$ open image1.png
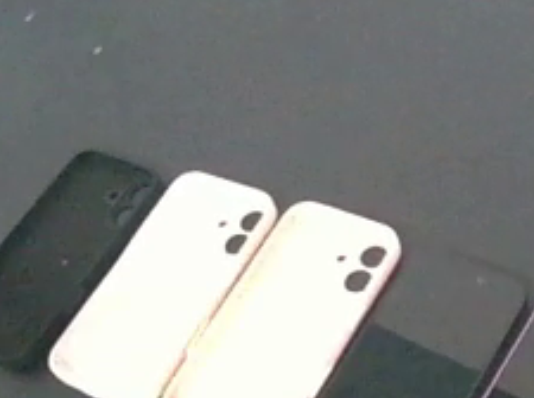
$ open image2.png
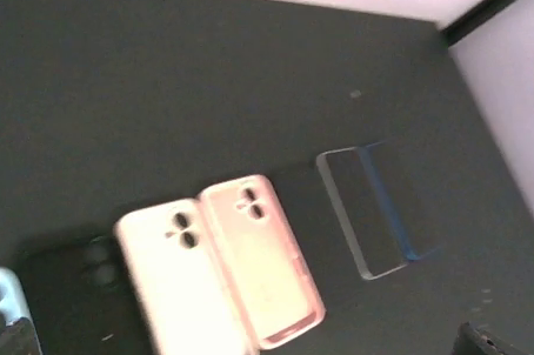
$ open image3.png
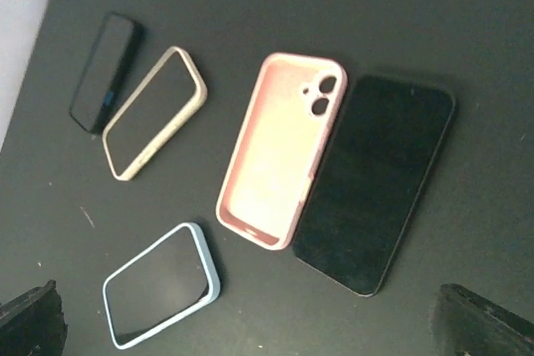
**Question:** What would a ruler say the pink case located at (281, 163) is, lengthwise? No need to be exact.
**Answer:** 153 mm

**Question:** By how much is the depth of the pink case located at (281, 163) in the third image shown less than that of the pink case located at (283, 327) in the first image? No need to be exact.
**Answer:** 192 mm

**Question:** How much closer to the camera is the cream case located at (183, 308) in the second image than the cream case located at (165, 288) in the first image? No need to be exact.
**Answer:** 174 mm

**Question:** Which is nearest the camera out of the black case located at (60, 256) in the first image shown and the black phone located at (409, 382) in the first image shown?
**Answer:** the black phone

